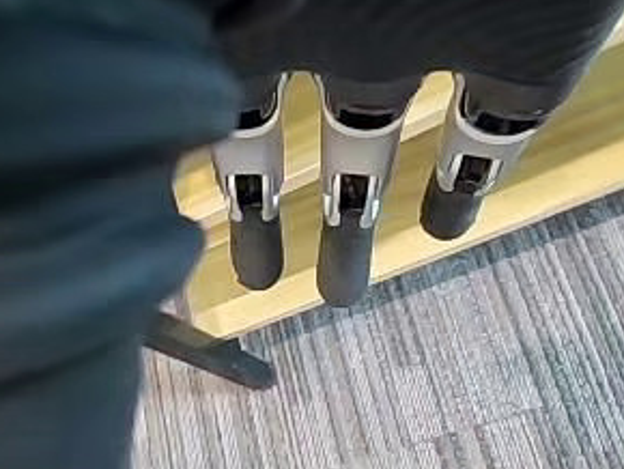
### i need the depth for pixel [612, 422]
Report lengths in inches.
Approx. 20.6 inches

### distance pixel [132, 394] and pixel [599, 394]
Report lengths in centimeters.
Approx. 55.3 centimeters

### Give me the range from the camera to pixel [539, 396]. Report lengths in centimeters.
Approx. 55.1 centimeters

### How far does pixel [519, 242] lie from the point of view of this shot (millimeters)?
Approx. 604 millimeters

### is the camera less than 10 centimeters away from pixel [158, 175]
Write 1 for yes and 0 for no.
1

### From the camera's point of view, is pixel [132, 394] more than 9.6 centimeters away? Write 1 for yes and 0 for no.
0

